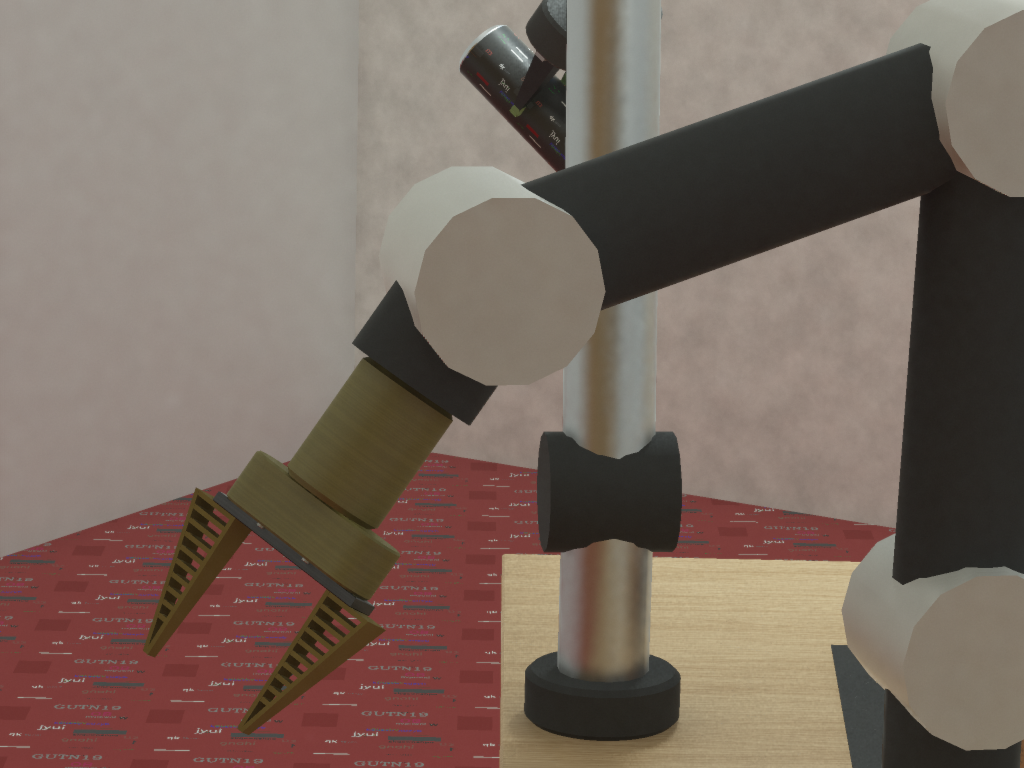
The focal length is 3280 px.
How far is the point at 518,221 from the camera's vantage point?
64.05 inches

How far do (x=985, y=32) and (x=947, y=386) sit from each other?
18.9 centimetres

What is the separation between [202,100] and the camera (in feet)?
16.91

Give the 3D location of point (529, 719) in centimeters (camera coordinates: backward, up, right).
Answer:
(-220.1, -22.5, 1.2)

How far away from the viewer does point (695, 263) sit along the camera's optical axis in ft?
5.49

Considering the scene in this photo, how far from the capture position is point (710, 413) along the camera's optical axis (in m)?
5.29

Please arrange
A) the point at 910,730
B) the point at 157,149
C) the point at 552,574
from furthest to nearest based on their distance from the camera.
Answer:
the point at 157,149, the point at 552,574, the point at 910,730

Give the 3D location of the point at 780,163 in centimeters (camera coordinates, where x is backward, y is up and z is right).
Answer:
(-166.0, 11.2, 13.6)

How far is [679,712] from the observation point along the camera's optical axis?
2.21 metres

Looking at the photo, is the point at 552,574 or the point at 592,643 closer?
the point at 592,643

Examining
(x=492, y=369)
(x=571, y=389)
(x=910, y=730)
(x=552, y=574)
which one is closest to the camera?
(x=492, y=369)

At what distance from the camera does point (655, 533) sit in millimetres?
2160

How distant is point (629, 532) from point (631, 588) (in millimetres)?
41

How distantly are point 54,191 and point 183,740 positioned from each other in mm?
1120

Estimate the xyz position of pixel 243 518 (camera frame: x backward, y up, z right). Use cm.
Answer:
(-169.0, -6.9, -13.9)

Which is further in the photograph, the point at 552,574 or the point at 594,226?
the point at 552,574

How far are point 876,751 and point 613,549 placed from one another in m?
0.22

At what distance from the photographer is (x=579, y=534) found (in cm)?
215.6

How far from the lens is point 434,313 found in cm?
162.8

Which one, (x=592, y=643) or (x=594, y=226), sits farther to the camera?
(x=592, y=643)

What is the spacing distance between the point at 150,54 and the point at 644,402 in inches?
117.25

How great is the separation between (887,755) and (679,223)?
0.33m

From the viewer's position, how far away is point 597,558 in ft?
7.11
